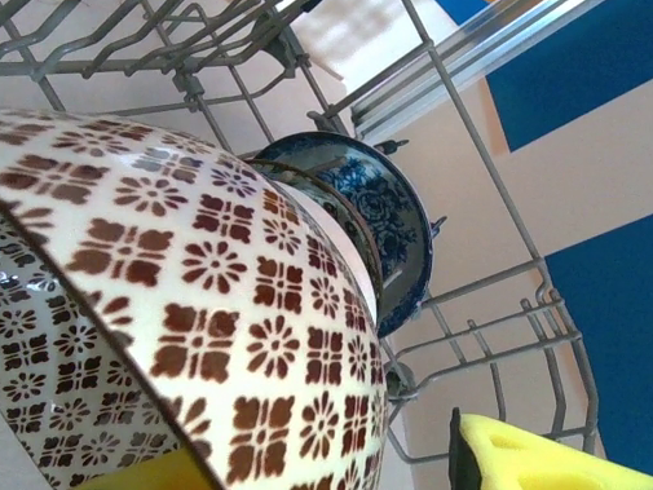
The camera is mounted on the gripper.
The up/down offset of the brown-and-white tiled round ceramic bowl @ (208, 299) from the tool axis, in the gripper's own frame, is 0.04m up.
Along the camera's viewing axis, the brown-and-white tiled round ceramic bowl @ (208, 299) is 0.06m out.
Relative to the end effector, the brown-and-white tiled round ceramic bowl @ (208, 299) falls on the left.
